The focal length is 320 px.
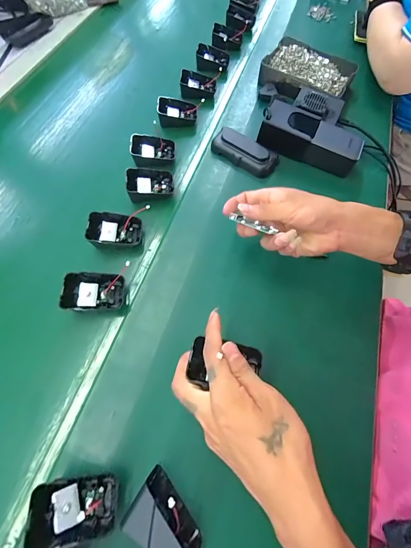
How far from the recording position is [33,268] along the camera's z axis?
2.320 ft

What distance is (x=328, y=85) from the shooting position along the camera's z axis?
49.9 cm

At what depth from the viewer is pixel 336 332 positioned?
41.2cm

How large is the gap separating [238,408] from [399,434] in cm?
17.2

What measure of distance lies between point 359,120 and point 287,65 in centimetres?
17.6

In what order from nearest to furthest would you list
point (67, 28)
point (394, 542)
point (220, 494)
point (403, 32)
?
point (394, 542), point (220, 494), point (403, 32), point (67, 28)

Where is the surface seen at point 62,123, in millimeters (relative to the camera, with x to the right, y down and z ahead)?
(-250, -272, 520)

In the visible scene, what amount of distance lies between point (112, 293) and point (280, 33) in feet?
2.157

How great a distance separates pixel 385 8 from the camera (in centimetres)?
45.4

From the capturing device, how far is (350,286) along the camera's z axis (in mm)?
411

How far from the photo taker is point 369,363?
39.7 cm

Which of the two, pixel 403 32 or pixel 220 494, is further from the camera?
pixel 403 32

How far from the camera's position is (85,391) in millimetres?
396

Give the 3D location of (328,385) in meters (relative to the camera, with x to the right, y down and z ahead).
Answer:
(0.146, 0.117, 0.403)

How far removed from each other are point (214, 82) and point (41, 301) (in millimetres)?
574

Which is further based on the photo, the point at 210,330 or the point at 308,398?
the point at 308,398

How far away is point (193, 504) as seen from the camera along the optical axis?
0.365 meters

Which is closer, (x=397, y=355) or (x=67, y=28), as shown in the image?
(x=397, y=355)

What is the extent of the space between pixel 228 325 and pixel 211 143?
277 mm

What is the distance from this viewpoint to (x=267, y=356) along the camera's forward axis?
0.422 m

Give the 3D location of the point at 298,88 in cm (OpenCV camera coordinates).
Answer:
(17.3, -34.1, 50.1)

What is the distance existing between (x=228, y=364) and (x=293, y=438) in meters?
0.070

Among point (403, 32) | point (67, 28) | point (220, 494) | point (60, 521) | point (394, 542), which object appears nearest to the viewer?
point (394, 542)
